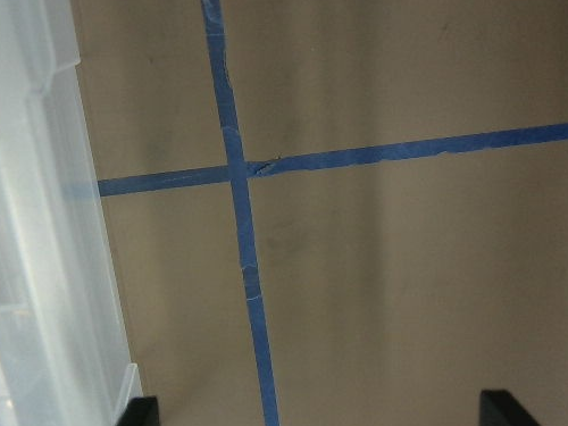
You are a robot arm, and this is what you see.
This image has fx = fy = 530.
**Along the viewing direction, how far away is point (x=99, y=44) (cm)?**
28.2 cm.

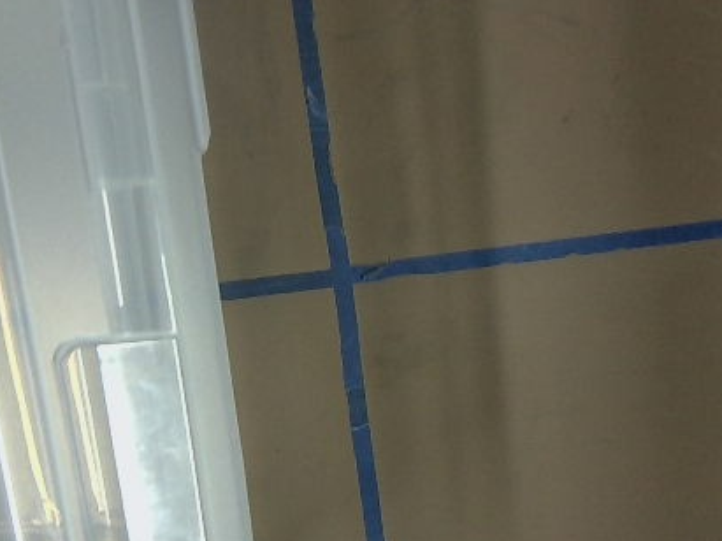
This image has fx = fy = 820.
**Along the viewing direction, how far away is point (x=452, y=390) (cm)?**
43.8 cm.

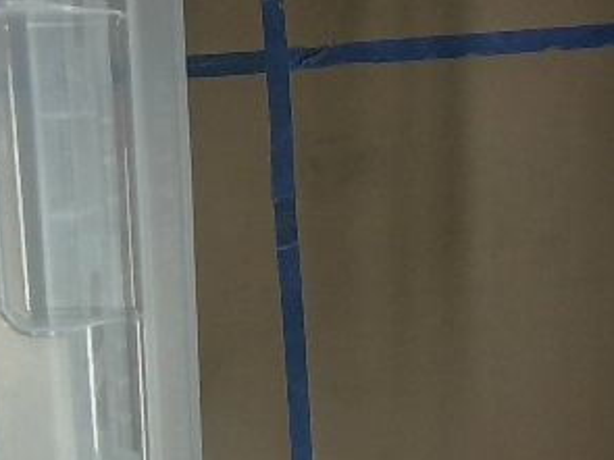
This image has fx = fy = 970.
**Along the viewing direction, how far away is point (x=286, y=267) (cm)?**
44.4 cm.

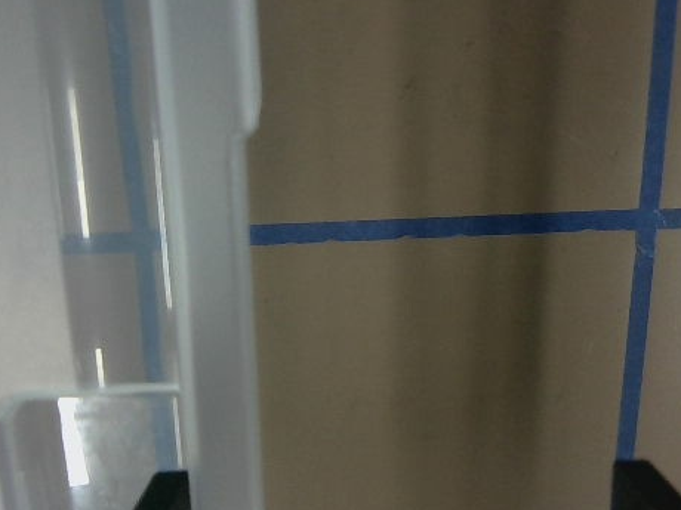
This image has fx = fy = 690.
**Along the viewing direction, how far away is point (x=532, y=74) (cm)?**
30.3 cm.

